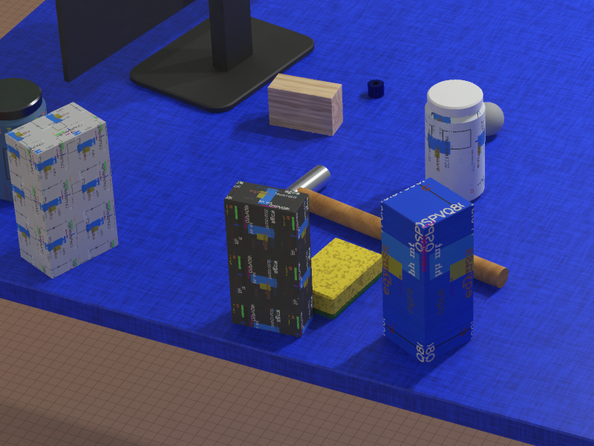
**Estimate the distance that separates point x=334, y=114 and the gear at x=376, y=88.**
0.10 m

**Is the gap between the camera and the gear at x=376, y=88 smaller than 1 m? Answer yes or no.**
no

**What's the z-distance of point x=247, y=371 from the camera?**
3.72 m

